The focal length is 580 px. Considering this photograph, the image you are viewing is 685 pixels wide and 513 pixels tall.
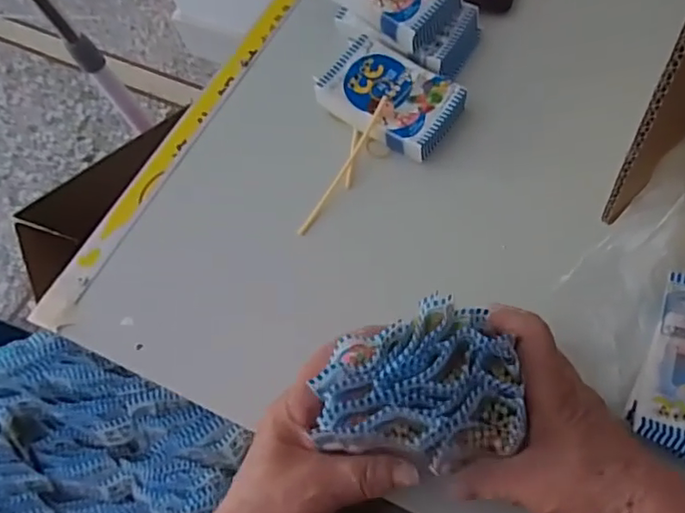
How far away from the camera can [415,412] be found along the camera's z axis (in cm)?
29.0

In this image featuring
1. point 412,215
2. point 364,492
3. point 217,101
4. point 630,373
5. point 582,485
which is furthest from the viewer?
point 217,101

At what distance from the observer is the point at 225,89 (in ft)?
1.724

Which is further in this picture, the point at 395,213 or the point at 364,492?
the point at 395,213

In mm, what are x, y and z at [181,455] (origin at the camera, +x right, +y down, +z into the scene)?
(-122, 156, 479)

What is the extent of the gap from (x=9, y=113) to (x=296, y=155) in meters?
1.266

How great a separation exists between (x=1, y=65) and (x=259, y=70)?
132.9cm

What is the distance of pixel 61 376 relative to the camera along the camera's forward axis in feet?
1.683

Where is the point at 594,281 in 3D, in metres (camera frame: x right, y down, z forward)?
(0.176, 0.017, 0.380)

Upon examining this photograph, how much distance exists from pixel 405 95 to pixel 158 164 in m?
0.209

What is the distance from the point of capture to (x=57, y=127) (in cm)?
145.0

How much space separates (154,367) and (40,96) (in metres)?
1.296

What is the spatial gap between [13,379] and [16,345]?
27 millimetres

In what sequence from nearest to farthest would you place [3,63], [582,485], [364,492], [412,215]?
[582,485], [364,492], [412,215], [3,63]

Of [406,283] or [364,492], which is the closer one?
[364,492]

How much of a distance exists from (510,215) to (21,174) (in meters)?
1.274

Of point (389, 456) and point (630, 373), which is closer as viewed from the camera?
point (389, 456)

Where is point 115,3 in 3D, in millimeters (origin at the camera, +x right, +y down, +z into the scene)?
(-572, -653, 1597)

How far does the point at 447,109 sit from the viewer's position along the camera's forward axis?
0.448 metres

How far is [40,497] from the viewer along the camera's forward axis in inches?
19.60

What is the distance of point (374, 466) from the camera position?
0.310 metres

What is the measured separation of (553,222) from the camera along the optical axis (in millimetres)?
459

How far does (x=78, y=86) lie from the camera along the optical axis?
4.882ft
